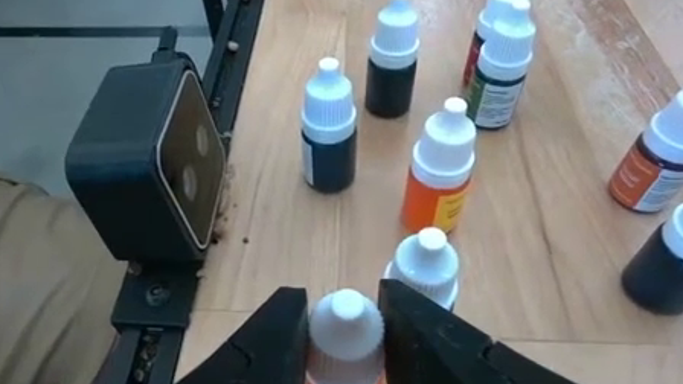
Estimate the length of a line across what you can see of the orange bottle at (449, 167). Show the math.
True size ~ 1.7 cm
Opposite edges: (412, 160), (470, 171)
Size in the image = sqrt((470 - 412)**2 + (171 - 160)**2) = 59 px
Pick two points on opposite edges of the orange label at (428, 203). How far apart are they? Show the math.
True size ~ 1.7 cm
Opposite edges: (405, 200), (460, 209)
Size in the image = sqrt((460 - 405)**2 + (209 - 200)**2) = 56 px
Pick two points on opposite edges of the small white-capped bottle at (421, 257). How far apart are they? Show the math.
True size ~ 1.4 cm
Opposite edges: (399, 246), (456, 276)
Size in the image = sqrt((456 - 399)**2 + (276 - 246)**2) = 64 px
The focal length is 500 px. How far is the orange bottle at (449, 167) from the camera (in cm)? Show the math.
Depth = focal length * true size / size in the image = 500 * 1.7 / 59 = 14.4 cm
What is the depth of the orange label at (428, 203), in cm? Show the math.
Depth = focal length * true size / size in the image = 500 * 1.7 / 56 = 15.2 cm
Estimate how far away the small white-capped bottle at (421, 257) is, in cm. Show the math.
Depth = focal length * true size / size in the image = 500 * 1.4 / 64 = 10.9 cm
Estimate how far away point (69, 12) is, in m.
1.974
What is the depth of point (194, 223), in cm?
14.5
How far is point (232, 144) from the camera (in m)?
0.200
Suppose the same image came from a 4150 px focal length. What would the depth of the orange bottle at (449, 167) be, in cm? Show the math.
Depth = focal length * true size / size in the image = 4150 * 1.7 / 59 = 119.6 cm
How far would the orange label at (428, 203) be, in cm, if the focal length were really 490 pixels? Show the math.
Depth = focal length * true size / size in the image = 490 * 1.7 / 56 = 14.9 cm
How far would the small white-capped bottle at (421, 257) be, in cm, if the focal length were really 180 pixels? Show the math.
Depth = focal length * true size / size in the image = 180 * 1.4 / 64 = 3.9 cm
